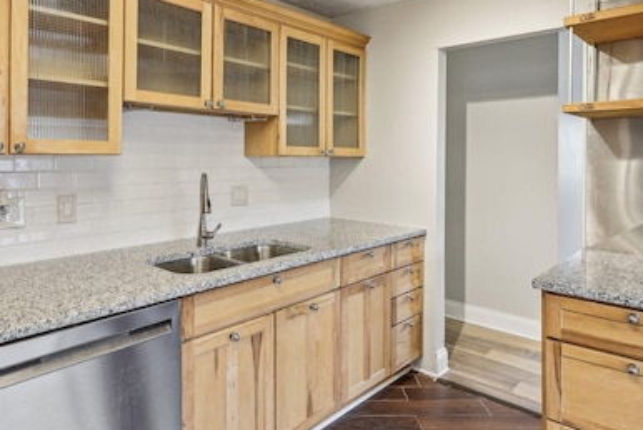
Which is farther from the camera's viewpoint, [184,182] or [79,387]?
[184,182]

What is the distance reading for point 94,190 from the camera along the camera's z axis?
215cm

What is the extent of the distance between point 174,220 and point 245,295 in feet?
2.52

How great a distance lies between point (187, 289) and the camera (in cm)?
172

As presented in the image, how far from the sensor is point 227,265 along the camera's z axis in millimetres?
2380

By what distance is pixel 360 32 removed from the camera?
319 cm

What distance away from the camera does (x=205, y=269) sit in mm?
2379

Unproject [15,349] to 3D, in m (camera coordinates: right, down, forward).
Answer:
(-0.84, 0.36, 1.30)

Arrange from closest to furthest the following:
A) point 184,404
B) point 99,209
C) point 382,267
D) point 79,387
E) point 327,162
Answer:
1. point 79,387
2. point 184,404
3. point 99,209
4. point 382,267
5. point 327,162

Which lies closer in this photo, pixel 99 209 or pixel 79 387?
pixel 79 387

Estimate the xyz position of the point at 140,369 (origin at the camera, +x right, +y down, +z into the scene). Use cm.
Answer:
(-60, 50, 160)

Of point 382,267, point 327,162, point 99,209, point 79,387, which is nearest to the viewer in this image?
point 79,387

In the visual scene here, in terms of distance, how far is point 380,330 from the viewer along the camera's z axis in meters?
2.78

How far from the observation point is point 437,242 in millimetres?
3025

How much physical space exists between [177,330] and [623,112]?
196 cm

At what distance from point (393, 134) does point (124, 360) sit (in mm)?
2171

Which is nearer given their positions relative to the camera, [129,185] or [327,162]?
[129,185]

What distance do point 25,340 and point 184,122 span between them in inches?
56.5

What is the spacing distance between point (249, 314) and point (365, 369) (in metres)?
0.98

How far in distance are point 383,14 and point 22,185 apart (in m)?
2.36

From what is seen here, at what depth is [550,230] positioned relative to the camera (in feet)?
11.7

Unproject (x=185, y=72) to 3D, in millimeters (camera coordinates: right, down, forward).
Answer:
(-638, -669, 2141)

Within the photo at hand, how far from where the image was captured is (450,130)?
3974 mm
